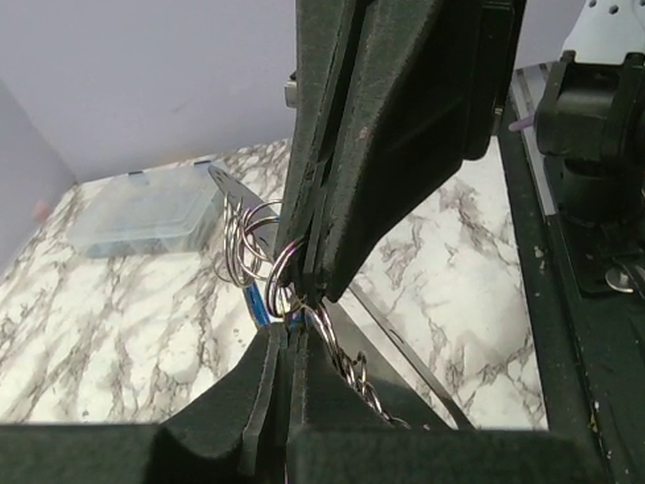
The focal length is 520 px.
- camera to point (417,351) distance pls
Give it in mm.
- 431 mm
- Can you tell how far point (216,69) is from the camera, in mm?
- 760 mm
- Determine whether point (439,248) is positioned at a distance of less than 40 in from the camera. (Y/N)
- Y
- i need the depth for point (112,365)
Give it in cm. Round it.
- 53 cm
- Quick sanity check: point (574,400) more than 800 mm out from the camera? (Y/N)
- N
